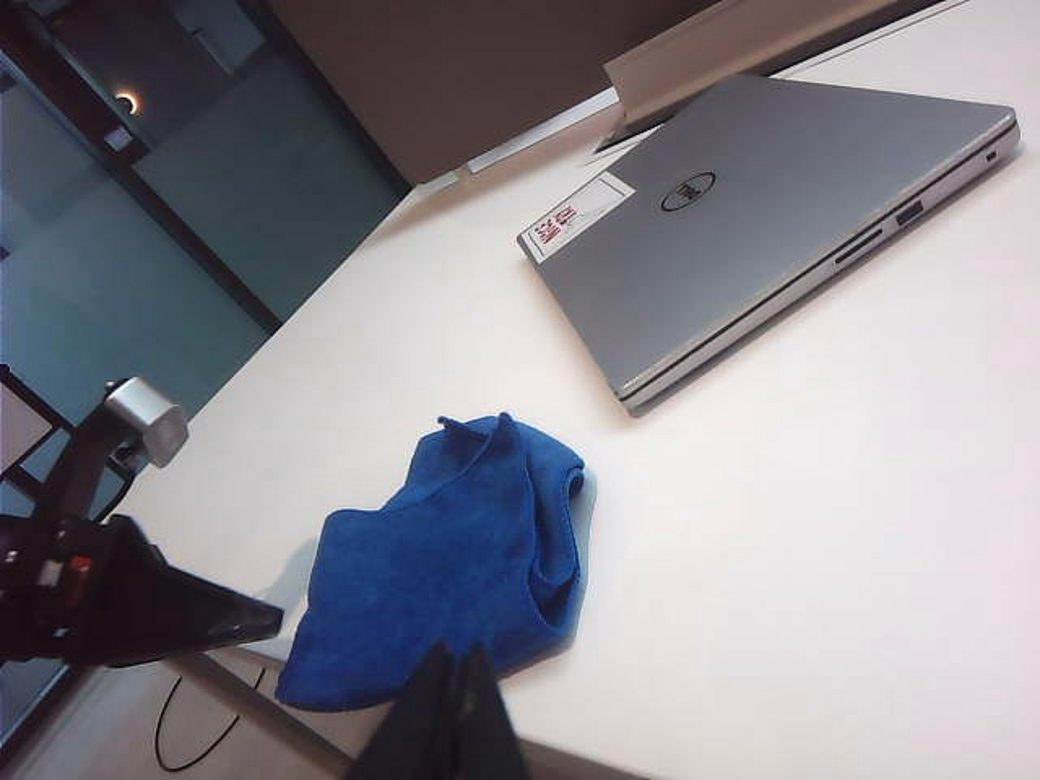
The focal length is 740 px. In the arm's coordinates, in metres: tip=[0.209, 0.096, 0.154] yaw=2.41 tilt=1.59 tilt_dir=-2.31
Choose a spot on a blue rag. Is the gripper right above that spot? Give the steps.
Blue rag: at (463, 561)
Going straight down, the gripper lands: below the picture
Offset right in the picture ≈ -0.111 m
Offset up in the picture ≈ 0.196 m
Picture right, in the arm's axes = (cos(yaw), sin(yaw)) = (cos(2.41), sin(2.41)) = (-0.744, 0.668)
Picture up, in the arm's axes = (-sin(yaw), cos(yaw)) = (-0.668, -0.744)
Move = offset right * picture right + offset up * picture up = -0.111 * (-0.744, 0.668) + 0.196 * (-0.668, -0.744) = (-0.048, -0.220) m
Goal = tip + move = (0.209, 0.096) + (-0.048, -0.220) = (0.161, -0.124) m
Length of the move = sqrt((-0.048)^2 + (-0.220)^2) = 0.225 m
Lined up (within 0.02 m)? 0.225 >= 0.02, so no
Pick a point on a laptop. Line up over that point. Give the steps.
Laptop: at (774, 179)
Going straight down, the gripper lands: below the picture
Offset right in the picture ≈ 0.104 m
Offset up in the picture ≈ 0.372 m
Picture right, in the arm's axes = (cos(yaw), sin(yaw)) = (cos(2.41), sin(2.41)) = (-0.744, 0.668)
Picture up, in the arm's axes = (-sin(yaw), cos(yaw)) = (-0.668, -0.744)
Move = offset right * picture right + offset up * picture up = 0.104 * (-0.744, 0.668) + 0.372 * (-0.668, -0.744) = (-0.326, -0.207) m
Goal = tip + move = (0.209, 0.096) + (-0.326, -0.207) = (-0.117, -0.111) m
Length of the move = sqrt((-0.326)^2 + (-0.207)^2) = 0.386 m
Lined up before moving (within 0.02 m)? 0.386 >= 0.02, so no
